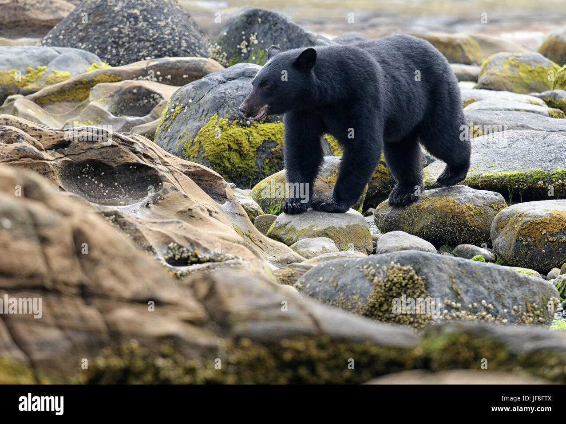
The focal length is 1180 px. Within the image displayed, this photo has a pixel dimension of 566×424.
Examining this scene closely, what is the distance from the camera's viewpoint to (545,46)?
48.4 m

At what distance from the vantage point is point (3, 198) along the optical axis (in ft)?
16.0

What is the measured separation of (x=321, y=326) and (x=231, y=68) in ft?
52.8

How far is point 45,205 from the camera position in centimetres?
514

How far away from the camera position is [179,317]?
5079mm

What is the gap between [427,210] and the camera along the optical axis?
15661mm

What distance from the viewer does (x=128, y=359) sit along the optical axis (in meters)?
4.76

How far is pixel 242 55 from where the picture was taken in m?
30.4

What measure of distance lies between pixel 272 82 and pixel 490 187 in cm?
535

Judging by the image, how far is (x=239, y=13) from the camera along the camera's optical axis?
30002mm

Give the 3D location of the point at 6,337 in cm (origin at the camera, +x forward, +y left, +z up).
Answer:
(464, 109, -50)

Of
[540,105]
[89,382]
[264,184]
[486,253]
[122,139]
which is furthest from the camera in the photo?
[540,105]

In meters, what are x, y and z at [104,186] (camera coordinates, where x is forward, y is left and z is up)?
(10.37, 1.57, 0.22)

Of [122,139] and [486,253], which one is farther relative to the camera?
[486,253]

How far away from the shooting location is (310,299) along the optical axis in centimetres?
908

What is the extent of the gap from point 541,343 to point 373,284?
144 inches

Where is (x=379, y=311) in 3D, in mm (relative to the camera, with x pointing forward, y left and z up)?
(8436, -690, -710)

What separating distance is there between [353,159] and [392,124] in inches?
50.2

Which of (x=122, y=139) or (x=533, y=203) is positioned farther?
(x=533, y=203)

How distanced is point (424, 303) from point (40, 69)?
21275mm

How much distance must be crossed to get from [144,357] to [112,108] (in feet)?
66.3

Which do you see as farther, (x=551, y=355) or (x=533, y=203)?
(x=533, y=203)

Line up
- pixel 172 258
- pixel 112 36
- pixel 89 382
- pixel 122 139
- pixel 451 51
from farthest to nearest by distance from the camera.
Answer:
pixel 451 51 > pixel 112 36 > pixel 122 139 > pixel 172 258 > pixel 89 382
